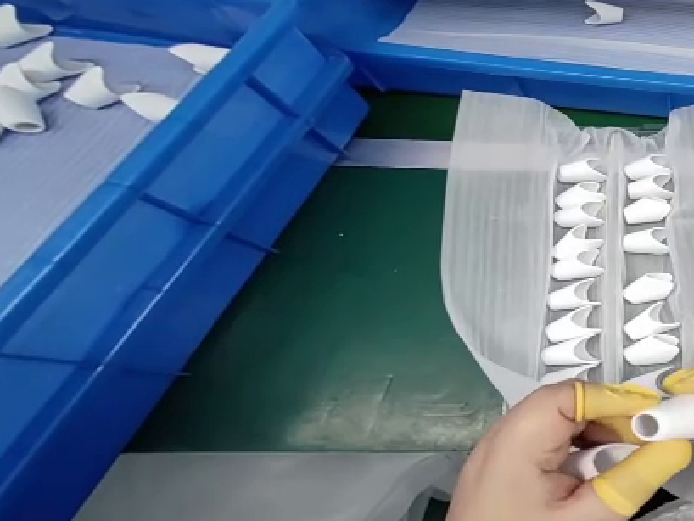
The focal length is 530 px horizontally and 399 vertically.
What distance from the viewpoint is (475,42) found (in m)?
0.595

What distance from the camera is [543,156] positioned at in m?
0.441

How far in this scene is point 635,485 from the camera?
0.190 m

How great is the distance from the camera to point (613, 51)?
51.5cm

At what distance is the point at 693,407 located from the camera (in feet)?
0.641

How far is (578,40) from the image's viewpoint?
1.786 ft

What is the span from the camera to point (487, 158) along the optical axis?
0.440 m

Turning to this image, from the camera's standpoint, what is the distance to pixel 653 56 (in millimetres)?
490
